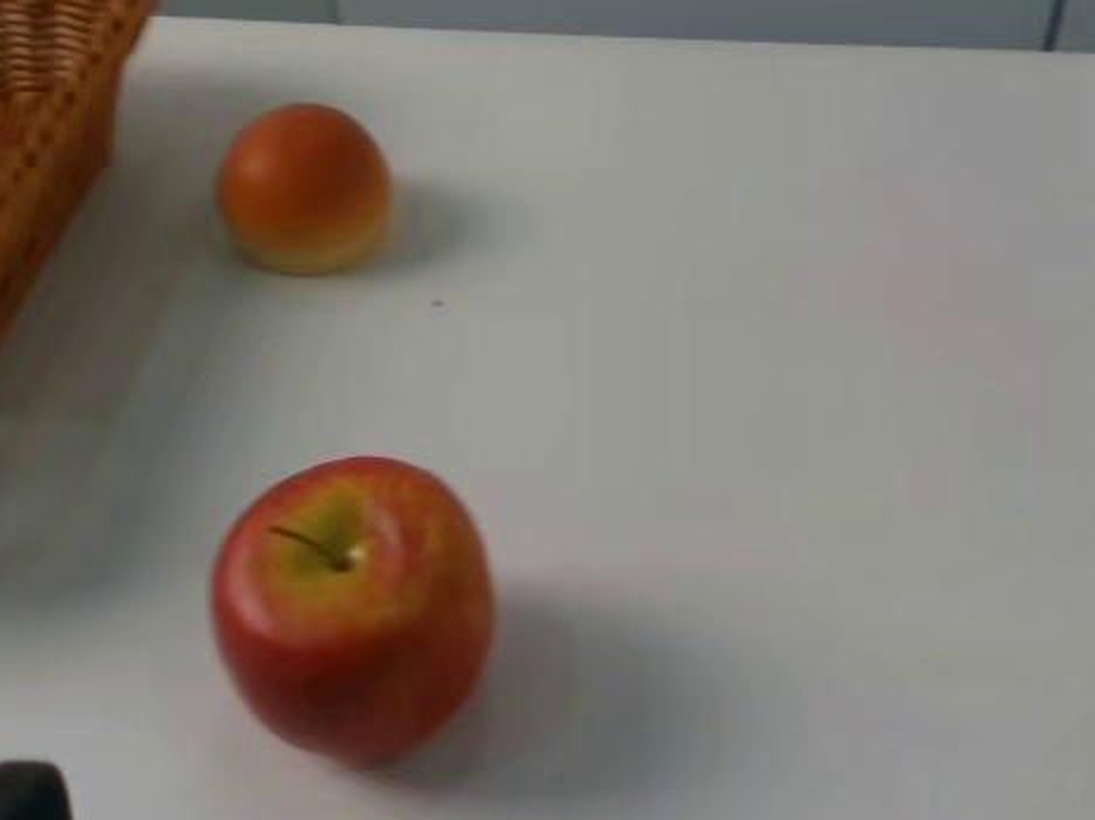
Question: the red apple how wide
a: 3.4 centimetres b: 5.0 centimetres c: 7.4 centimetres d: 11.0 centimetres
Answer: c

Question: I'm wondering whether the orange-red fruit at (x=307, y=184) is less wide than 20 centimetres.
a: Yes b: No
Answer: a

Question: What is the distance between the camera and the red apple?
a: 37.3 centimetres b: 54.6 centimetres
Answer: a

Question: How far off is the orange-red fruit at (x=307, y=184) from whoever took this picture?
a: 25.4 centimetres b: 233.5 centimetres c: 111.5 centimetres d: 53.2 centimetres
Answer: d

